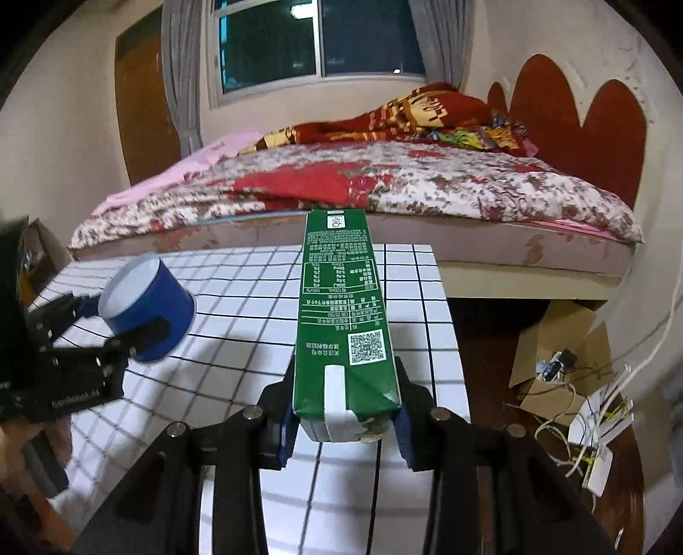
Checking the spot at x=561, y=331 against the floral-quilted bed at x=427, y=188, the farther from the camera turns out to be the spot at x=561, y=331.
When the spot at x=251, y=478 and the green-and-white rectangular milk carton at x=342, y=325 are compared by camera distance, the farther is the green-and-white rectangular milk carton at x=342, y=325.
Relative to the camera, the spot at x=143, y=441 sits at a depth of 17.1 cm.
